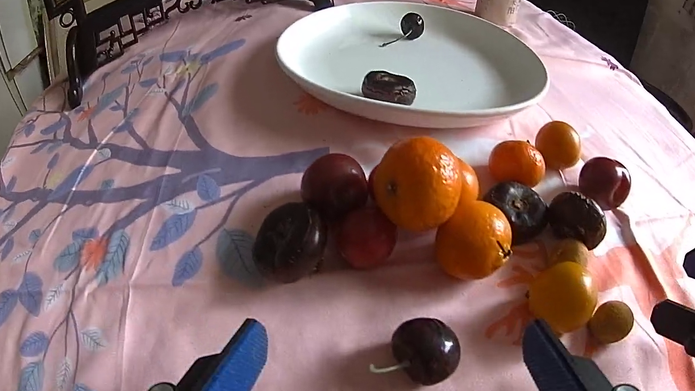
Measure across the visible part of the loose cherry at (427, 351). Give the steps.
Real span ~ 3.1 cm
Edge pixels: (390, 341), (459, 361)
Span in the image = sqrt((459 - 390)**2 + (361 - 341)**2) = 72 px
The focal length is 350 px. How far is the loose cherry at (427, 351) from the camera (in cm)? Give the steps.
Depth = focal length * real span / span in the image = 350 * 3.1 / 72 = 15.1 cm
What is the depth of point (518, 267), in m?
0.19
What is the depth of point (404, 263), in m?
0.19
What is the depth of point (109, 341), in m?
0.14
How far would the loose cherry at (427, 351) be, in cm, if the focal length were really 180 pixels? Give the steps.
Depth = focal length * real span / span in the image = 180 * 3.1 / 72 = 7.8 cm
